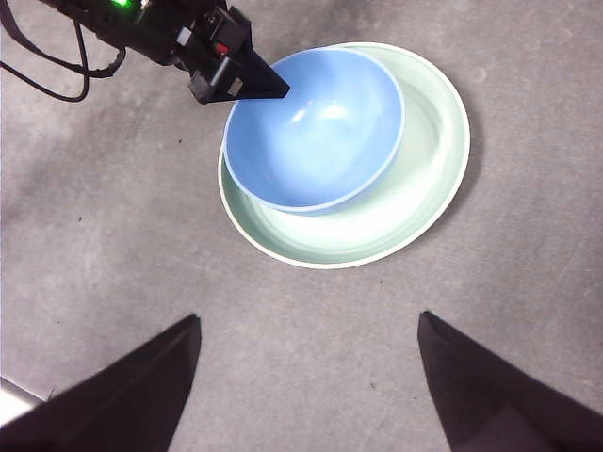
the green plate z distance from camera - 0.323 m
breadth of the blue bowl - 0.134 m
the blue bowl range from camera - 0.362 m
